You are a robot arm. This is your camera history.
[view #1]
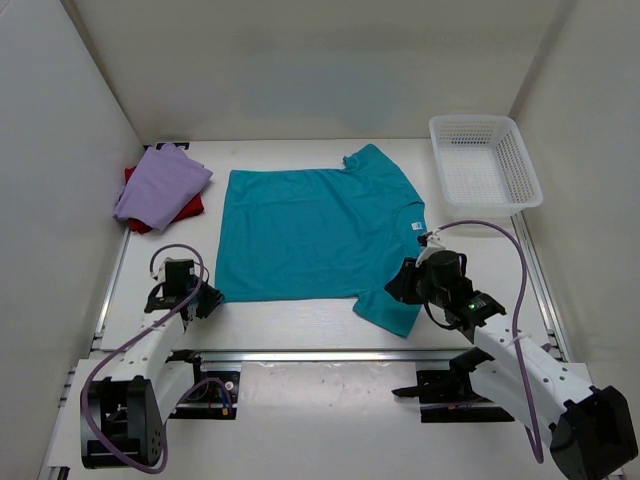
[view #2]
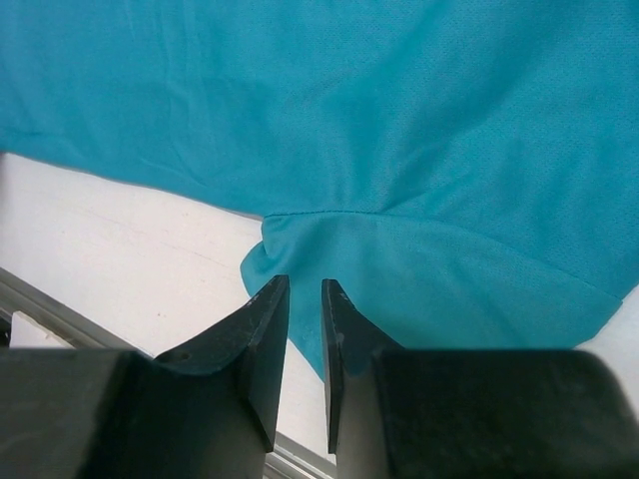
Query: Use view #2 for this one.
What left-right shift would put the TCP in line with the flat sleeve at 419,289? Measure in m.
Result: right 0.058 m
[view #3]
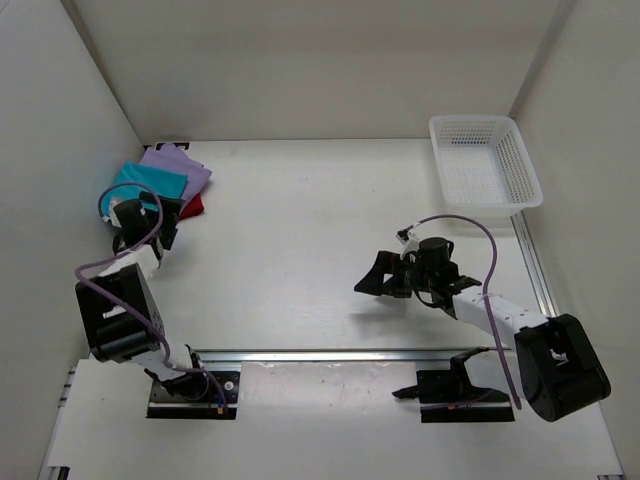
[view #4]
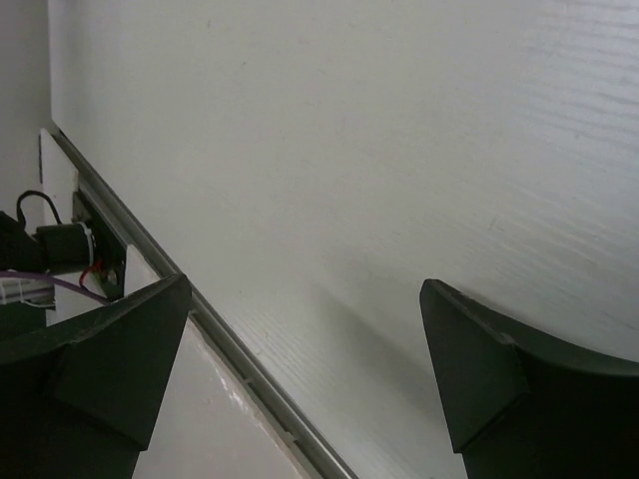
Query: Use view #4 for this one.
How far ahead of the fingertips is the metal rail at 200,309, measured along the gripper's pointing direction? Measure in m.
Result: 0.089 m
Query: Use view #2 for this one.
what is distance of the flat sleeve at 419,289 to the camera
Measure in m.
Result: 0.204 m
